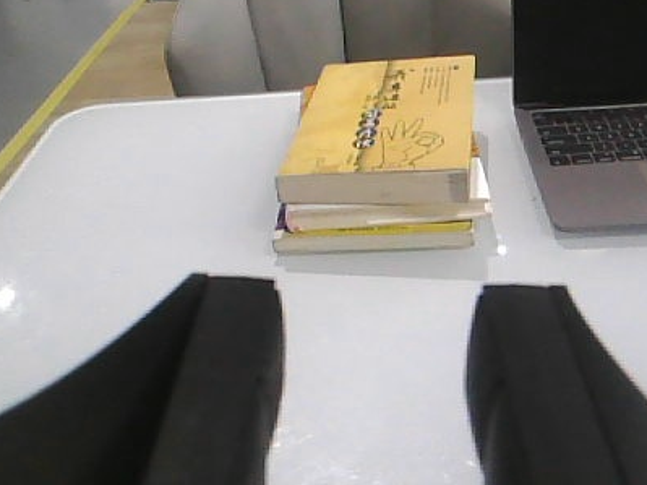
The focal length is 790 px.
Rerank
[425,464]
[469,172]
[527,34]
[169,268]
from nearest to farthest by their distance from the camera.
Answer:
[425,464] → [469,172] → [169,268] → [527,34]

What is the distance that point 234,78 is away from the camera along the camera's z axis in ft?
3.44

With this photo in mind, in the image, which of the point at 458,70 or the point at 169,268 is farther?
the point at 458,70

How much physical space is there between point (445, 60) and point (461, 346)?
31.4cm

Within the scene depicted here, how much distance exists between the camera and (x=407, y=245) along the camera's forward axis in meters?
0.60

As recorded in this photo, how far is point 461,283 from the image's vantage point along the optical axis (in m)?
0.57

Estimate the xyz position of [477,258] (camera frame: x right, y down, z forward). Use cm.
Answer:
(11.4, 1.2, 58.8)

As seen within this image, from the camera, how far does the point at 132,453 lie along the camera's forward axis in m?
0.08

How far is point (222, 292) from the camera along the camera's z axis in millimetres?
113

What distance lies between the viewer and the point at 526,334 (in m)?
0.10

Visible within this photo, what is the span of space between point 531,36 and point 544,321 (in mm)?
678

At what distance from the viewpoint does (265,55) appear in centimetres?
108.9

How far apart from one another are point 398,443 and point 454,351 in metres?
0.08

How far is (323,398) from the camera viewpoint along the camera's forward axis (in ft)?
1.62

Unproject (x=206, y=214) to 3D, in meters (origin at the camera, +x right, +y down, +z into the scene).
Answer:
(-0.097, -0.024, 0.675)

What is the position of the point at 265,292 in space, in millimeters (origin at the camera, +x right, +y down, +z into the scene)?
(-8, 7, 113)

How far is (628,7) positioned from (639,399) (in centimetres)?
70.8

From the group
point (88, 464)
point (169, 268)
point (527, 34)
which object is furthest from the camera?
point (527, 34)

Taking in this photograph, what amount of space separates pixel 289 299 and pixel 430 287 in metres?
0.10

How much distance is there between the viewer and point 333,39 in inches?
43.12

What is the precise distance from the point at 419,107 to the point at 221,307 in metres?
0.56

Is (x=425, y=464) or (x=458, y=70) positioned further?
(x=458, y=70)
